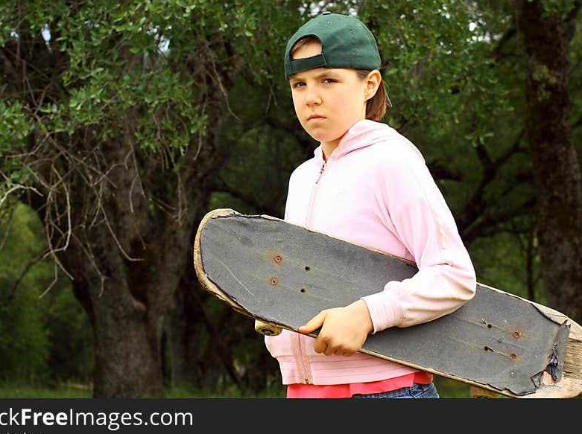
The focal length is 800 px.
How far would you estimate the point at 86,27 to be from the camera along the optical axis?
663 cm

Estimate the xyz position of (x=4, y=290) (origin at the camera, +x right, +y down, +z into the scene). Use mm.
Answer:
(-6553, 1685, 18343)

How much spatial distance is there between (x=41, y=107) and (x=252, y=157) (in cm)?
807

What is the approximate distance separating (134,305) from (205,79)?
2910 mm

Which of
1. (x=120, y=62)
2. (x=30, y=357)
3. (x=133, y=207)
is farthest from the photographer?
(x=30, y=357)

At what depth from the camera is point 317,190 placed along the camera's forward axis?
78.4 inches

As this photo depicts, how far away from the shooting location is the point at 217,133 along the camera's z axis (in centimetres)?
912

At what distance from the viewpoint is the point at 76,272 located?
31.8ft

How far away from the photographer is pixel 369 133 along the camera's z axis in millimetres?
1955

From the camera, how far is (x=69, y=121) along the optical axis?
6.43 m

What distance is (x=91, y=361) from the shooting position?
79.8ft

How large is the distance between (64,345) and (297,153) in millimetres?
12970

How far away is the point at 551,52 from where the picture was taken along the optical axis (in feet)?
30.7

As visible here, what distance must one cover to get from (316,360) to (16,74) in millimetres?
6609

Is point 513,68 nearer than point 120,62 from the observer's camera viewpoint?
No

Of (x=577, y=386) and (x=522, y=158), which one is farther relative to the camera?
(x=522, y=158)

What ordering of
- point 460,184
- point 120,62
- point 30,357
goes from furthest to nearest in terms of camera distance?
point 30,357, point 460,184, point 120,62

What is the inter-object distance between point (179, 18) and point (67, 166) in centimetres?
286

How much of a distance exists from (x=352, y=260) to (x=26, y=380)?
14262 mm

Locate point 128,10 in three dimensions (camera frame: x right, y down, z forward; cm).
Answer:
(-125, -159, 616)

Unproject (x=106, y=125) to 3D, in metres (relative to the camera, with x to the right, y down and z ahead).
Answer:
(-1.52, -0.76, 6.61)

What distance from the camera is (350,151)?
196 centimetres
